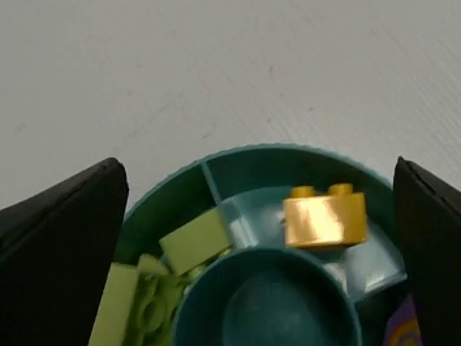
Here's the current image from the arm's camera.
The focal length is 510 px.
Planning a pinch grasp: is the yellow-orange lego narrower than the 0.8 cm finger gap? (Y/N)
N.

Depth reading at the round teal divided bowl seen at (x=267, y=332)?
18.5 cm.

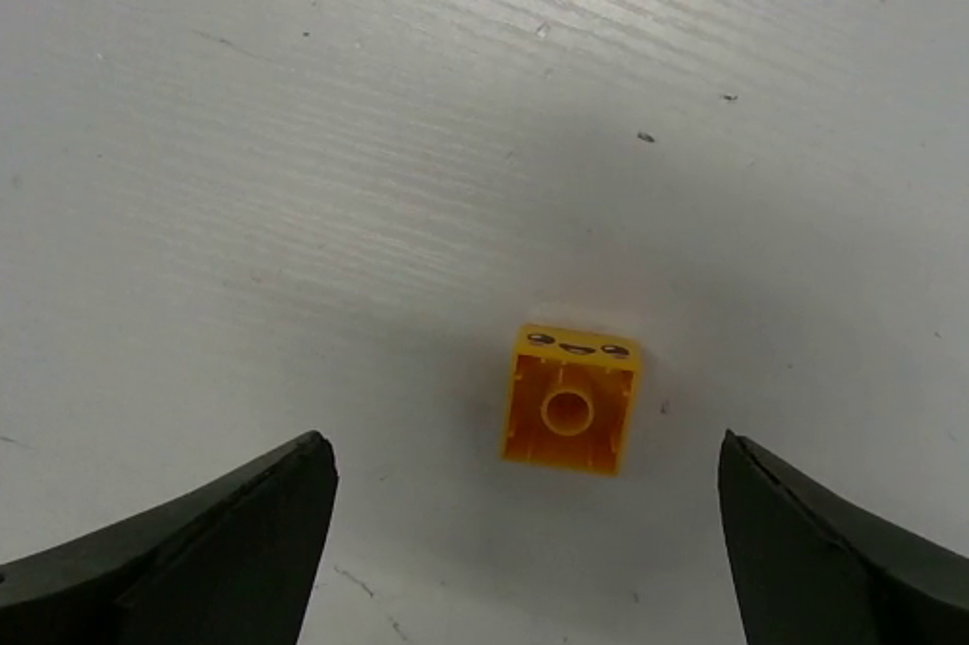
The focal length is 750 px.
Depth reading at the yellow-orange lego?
18.7 cm.

